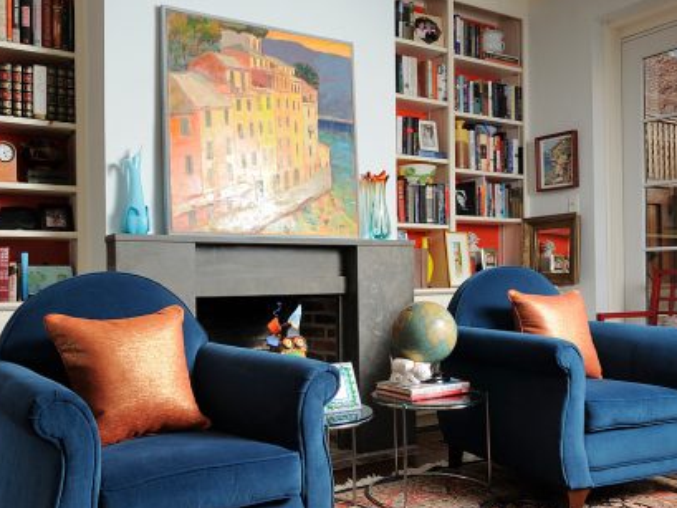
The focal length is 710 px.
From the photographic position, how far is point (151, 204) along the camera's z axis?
306 centimetres

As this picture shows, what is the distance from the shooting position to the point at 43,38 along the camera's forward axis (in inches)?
128

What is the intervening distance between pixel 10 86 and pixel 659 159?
3712mm

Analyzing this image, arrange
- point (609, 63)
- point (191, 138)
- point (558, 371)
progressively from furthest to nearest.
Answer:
point (609, 63)
point (191, 138)
point (558, 371)

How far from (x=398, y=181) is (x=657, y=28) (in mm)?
1825

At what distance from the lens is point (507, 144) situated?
16.4ft

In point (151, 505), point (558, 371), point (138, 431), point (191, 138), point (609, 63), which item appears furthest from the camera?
point (609, 63)

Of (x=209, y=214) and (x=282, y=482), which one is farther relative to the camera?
(x=209, y=214)

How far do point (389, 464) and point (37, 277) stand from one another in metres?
1.88

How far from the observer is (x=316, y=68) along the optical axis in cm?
359

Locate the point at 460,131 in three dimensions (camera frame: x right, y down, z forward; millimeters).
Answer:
(798, -801, 4740)

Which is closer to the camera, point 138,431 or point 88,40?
point 138,431

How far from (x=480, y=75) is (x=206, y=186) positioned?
2631 mm

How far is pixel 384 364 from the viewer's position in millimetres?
3568

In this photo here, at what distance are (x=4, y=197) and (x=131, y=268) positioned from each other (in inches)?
37.6

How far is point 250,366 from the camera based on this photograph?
2170mm

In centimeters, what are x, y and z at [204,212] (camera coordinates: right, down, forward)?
(-60, -18, 316)

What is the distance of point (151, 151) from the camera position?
3080 mm

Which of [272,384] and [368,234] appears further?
[368,234]

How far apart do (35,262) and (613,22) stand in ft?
12.3

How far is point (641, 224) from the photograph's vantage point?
4579 millimetres

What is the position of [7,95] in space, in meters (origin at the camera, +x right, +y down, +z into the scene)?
(-1.49, -0.71, 3.13)

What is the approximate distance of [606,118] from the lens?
184 inches
